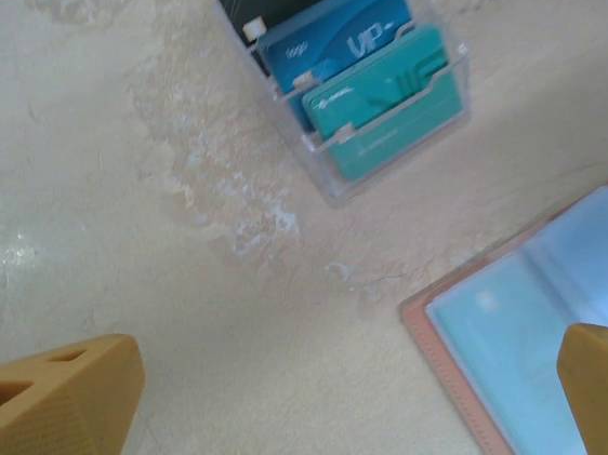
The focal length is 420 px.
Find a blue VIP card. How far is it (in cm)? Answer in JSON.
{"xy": [354, 22], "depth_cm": 23.2}
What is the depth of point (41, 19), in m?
0.31
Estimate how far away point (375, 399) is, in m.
0.22
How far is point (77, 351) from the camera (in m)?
0.08
